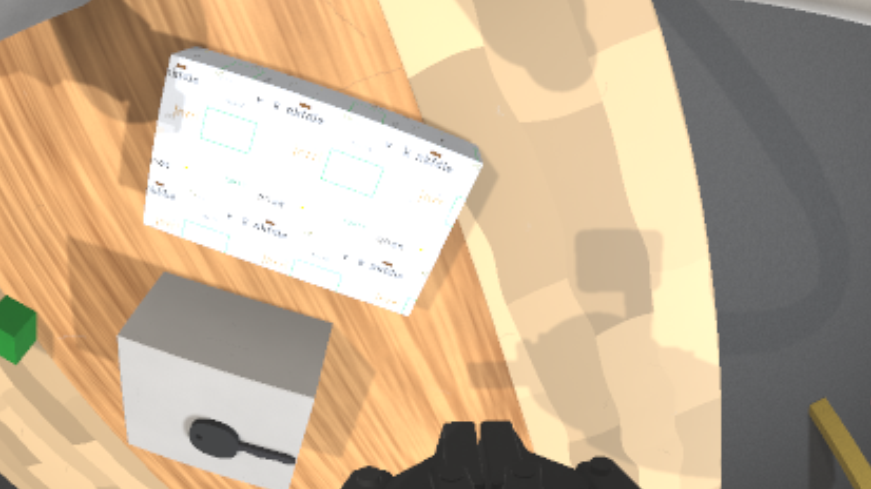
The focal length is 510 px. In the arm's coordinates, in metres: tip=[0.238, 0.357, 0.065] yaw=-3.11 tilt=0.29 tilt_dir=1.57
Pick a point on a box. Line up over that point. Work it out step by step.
Box: pixel (304, 178)
Going straight down, the gripper lands at: (453, 206)
Offset right in the image ~ -0.058 m
Offset up in the image ~ 0.025 m
Image right, in the arm's axes = (cos(yaw), sin(yaw)) = (cos(-3.11), sin(-3.11)) = (-1.000, -0.032)
Image up, in the arm's axes = (-sin(yaw), cos(yaw)) = (0.032, -1.000)
Move = offset right * image right + offset up * image up = -0.058 * (-1.000, -0.032) + 0.025 * (0.032, -1.000) = (0.059, -0.023) m
New position = tip + move = (0.238, 0.357) + (0.059, -0.023) = (0.297, 0.334) m
Length of the move = sqrt(0.059**2 + (-0.023)**2) = 0.063 m
Lined up to begin with (within 0.02 m)? 0.063 >= 0.02, so no
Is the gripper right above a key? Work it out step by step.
Key: pixel (228, 441)
Going straight down, the gripper lands at: (453, 206)
Offset right in the image ~ -0.109 m
Offset up in the image ~ -0.092 m
Image right, in the arm's axes = (cos(yaw), sin(yaw)) = (cos(-3.11), sin(-3.11)) = (-1.000, -0.032)
Image up, in the arm's axes = (-sin(yaw), cos(yaw)) = (0.032, -1.000)
Move = offset right * image right + offset up * image up = -0.109 * (-1.000, -0.032) + (-0.092) * (0.032, -1.000) = (0.106, 0.095) m
New position = tip + move = (0.238, 0.357) + (0.106, 0.095) = (0.344, 0.452) m
Length of the move = sqrt(0.106**2 + 0.095**2) = 0.142 m
Lined up (within 0.02 m)? 0.142 >= 0.02, so no
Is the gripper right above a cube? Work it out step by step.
Cube: pixel (9, 329)
Going straight down, the gripper lands at: (453, 206)
Offset right in the image ~ -0.269 m
Offset up in the image ~ -0.055 m
Image right, in the arm's axes = (cos(yaw), sin(yaw)) = (cos(-3.11), sin(-3.11)) = (-1.000, -0.032)
Image up, in the arm's axes = (-sin(yaw), cos(yaw)) = (0.032, -1.000)
Move = offset right * image right + offset up * image up = -0.269 * (-1.000, -0.032) + (-0.055) * (0.032, -1.000) = (0.267, 0.064) m
New position = tip + move = (0.238, 0.357) + (0.267, 0.064) = (0.505, 0.421) m
Length of the move = sqrt(0.267**2 + 0.064**2) = 0.275 m
Lined up (within 0.02 m)? 0.275 >= 0.02, so no
